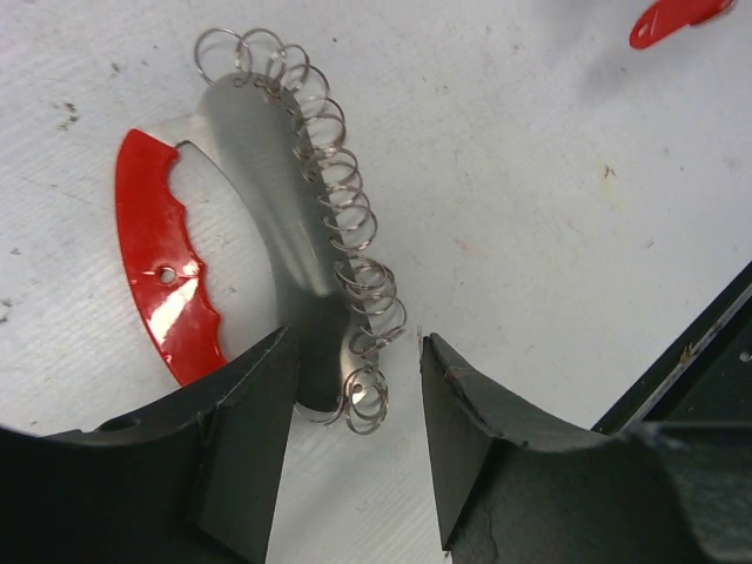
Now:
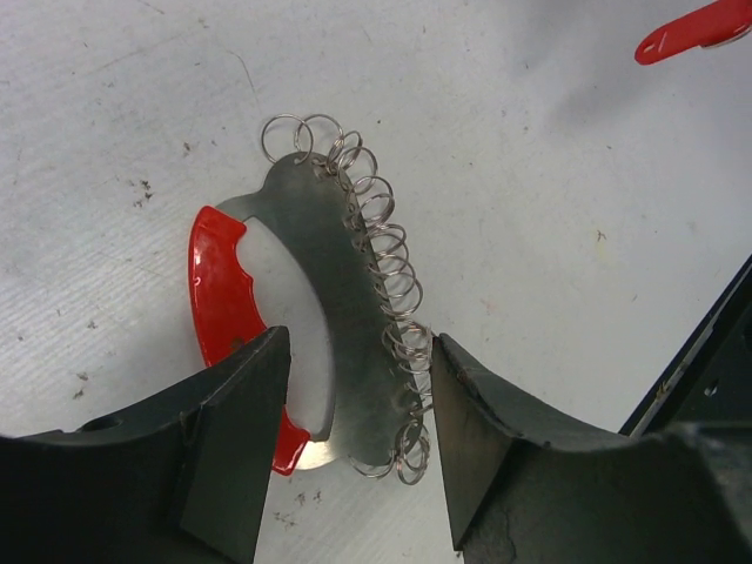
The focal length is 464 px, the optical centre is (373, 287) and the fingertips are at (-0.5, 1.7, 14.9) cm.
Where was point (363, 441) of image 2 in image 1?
[308, 384]
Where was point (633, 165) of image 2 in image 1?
[656, 90]
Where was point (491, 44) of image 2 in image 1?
out of view
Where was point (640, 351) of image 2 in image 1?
[657, 307]
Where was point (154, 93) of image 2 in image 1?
[78, 10]
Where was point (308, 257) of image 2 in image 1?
[249, 187]
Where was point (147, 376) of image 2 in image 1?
[72, 304]
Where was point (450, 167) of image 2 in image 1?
[420, 91]
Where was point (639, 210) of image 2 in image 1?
[661, 143]
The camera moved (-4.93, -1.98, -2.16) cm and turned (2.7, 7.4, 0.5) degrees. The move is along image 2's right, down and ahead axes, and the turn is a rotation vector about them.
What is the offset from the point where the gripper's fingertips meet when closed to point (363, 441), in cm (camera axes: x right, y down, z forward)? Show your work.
Same point in image 1: (308, 384)
Lens distortion: small
Without the rotation = (308, 384) rotated by (-2.7, -7.4, -0.5) degrees = (245, 411)
Shift in x = 245 - 363 = -118 px
Pixels from centre = 245 - 373 = -128 px
Depth = (focal length * move right - pixels from centre * move ahead) / shift = (464 * (-4.93) - (-128) * (-2.16)) / (-118) = (-2287.52 - 276.48) / (-118) = -2564 / (-118) = 21.7 cm
Right of the camera = (x - centre x) * depth / focal length = (363 - 373) * 21.7 / 464 = -0.5 cm
Down from the camera = (y - centre y) * depth / focal length = (441 - 287) * 21.7 / 464 = 7.2 cm
Offset = (right, down, depth) - fingertips = (-0.5, 7.2, 21.7) - (-0.5, 1.7, 14.9) = (0.0, 5.5, 6.8) cm
Would closing now pinch that exact spot? no
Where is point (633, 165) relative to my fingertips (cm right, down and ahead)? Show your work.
Same point in image 1: (656, 90)
Lens distortion: small
Without the rotation = (656, 90) rotated by (-2.7, -7.4, -0.5) degrees = (574, 125)
Shift in x = 574 - 633 = -59 px
Pixels from centre = 574 - 373 = 201 px
Depth = (focal length * move right - pixels from centre * move ahead) / shift = (464 * (-4.93) - 201 * (-2.16)) / (-59) = (-2287.52 - (-434.16)) / (-59) = -1853.36 / (-59) = 31.4 cm
Right of the camera ~ 17.8 cm
Down from the camera ~ -8.4 cm
Offset = (right, down, depth) - fingertips = (17.8, -8.4, 31.4) - (-0.5, 1.7, 14.9) = (18.3, -10.1, 16.5) cm
Would closing now pinch that exact spot? no
